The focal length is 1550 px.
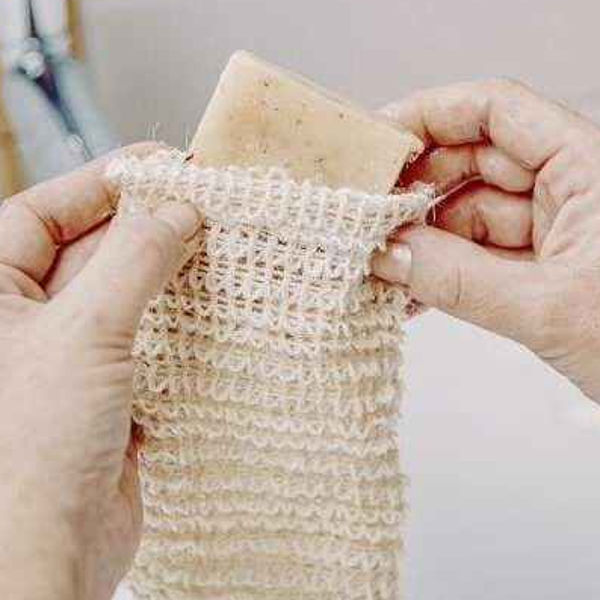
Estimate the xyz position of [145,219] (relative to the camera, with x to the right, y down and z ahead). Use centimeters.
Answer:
(-5, -3, 54)

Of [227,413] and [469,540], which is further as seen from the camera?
[469,540]

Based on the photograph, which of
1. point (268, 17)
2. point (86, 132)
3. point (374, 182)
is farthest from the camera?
point (268, 17)

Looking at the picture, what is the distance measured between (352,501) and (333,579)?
0.04m

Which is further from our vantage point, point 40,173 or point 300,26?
point 300,26

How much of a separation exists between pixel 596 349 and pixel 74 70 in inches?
10.6

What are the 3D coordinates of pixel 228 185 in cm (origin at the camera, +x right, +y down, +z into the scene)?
(-3, -4, 56)

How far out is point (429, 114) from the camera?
635 millimetres

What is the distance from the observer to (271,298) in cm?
57

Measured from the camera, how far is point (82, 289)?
525 millimetres

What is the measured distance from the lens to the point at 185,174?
0.56 m

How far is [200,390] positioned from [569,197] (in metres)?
0.16

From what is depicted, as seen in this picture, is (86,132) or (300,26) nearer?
(86,132)

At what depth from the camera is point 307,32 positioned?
0.82 m

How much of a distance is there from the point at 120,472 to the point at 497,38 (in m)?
0.42

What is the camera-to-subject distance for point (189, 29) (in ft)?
2.62

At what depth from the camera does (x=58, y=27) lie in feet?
2.29

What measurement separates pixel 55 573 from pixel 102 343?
0.08 metres

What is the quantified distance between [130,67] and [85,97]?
4.3 inches

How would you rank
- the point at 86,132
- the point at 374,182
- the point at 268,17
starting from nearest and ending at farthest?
the point at 374,182, the point at 86,132, the point at 268,17

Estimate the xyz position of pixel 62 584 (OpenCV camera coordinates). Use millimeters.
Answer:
(-74, 88, 483)

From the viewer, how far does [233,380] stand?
0.59 metres

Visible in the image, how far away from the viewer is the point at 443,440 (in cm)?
82
